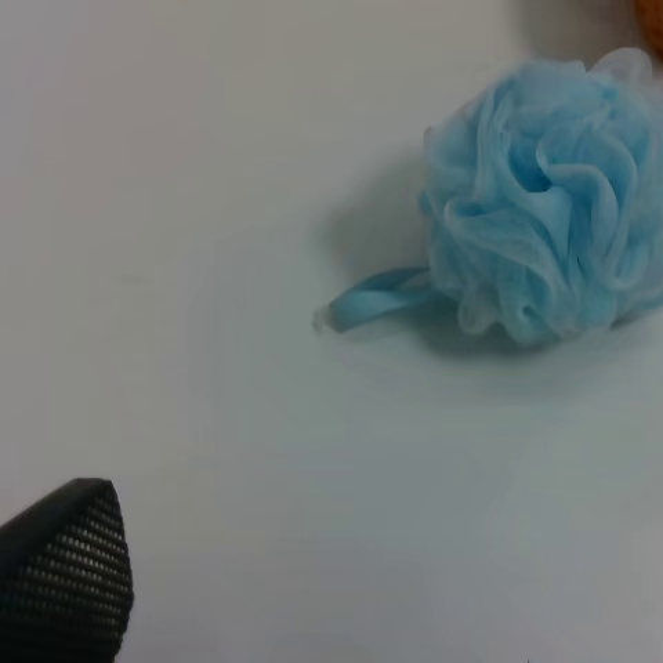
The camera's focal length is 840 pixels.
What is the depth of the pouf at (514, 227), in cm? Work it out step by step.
Actual span ≈ 12.1 cm
Endpoints: (506, 333), (528, 63)
Span in the image = √((528 − 506)² + (333 − 63)²) = 271 px
Depth = focal length × actual span ÷ span in the image = 840 × 12.1 ÷ 271 = 37.5 cm
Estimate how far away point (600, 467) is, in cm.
38.7
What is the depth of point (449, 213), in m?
0.364
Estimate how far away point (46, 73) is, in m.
0.531
